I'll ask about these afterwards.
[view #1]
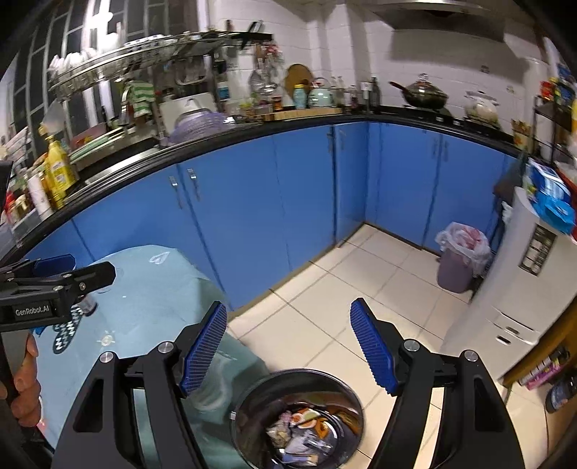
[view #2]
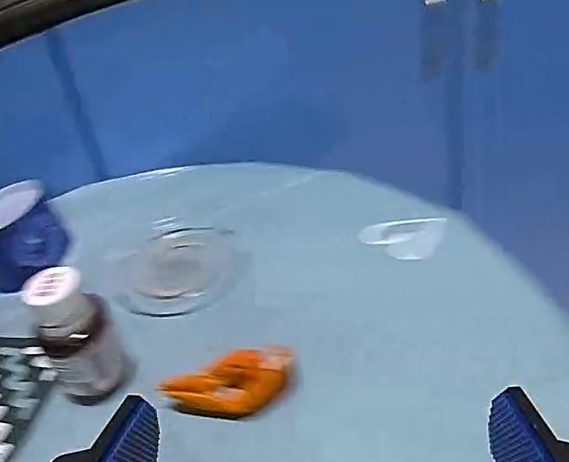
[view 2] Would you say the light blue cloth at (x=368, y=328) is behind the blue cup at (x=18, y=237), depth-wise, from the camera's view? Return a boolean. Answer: false
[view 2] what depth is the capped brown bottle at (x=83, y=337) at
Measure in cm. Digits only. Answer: 24.7
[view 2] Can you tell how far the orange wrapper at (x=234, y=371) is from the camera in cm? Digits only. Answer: 25.7
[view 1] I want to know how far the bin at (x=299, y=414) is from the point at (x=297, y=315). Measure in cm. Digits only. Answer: 55.9
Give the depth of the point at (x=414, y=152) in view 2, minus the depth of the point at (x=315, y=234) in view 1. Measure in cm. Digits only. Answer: -61.8
